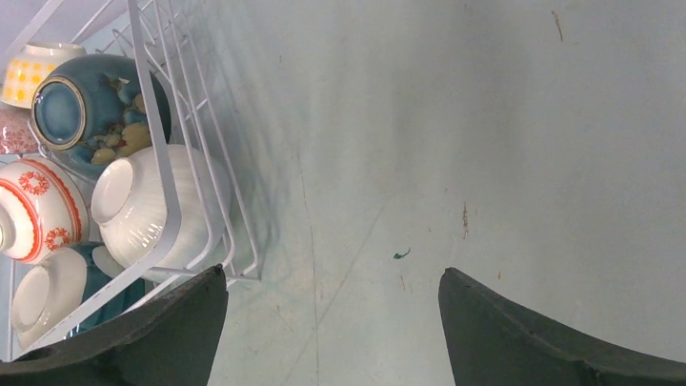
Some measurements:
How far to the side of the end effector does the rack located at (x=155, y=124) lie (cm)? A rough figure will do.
12 cm to the left
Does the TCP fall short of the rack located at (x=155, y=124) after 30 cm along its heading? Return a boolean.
False
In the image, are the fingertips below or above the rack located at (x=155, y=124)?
Below
